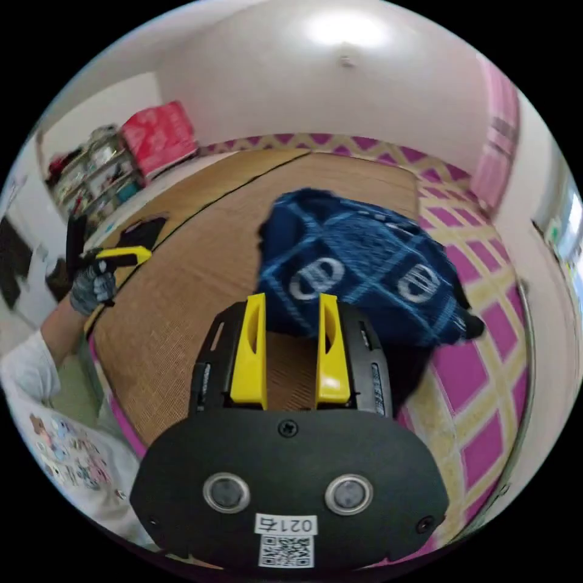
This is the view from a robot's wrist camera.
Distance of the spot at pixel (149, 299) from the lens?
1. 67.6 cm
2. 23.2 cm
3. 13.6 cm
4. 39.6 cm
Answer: 4.
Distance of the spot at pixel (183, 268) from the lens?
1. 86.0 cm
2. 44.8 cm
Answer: 2.
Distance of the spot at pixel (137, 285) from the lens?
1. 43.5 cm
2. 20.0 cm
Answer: 1.
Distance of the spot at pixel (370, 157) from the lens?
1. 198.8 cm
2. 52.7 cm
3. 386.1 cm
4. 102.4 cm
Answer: 4.
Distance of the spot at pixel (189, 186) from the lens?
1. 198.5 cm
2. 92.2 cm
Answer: 2.
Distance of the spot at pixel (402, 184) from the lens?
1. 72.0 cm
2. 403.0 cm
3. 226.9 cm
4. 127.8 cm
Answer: 1.
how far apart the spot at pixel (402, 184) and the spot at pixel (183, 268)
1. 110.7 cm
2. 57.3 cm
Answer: 1.
